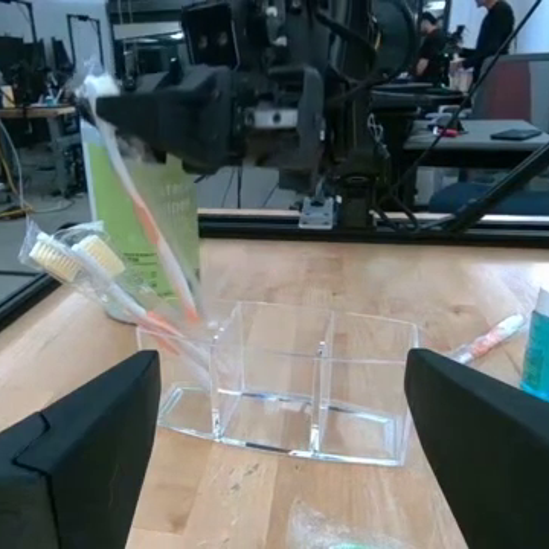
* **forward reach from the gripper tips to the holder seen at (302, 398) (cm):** 24
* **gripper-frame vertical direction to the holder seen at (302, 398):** down
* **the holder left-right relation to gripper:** right
